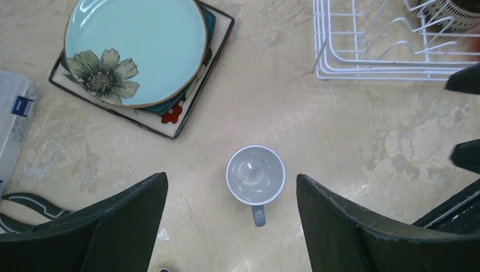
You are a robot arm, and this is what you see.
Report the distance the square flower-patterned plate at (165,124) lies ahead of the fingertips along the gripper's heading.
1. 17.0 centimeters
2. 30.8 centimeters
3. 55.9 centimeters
1
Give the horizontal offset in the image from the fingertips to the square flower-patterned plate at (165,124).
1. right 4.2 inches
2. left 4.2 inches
2
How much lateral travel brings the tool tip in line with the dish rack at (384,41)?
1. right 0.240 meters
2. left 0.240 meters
1
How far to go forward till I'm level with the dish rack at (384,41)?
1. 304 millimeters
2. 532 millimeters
1
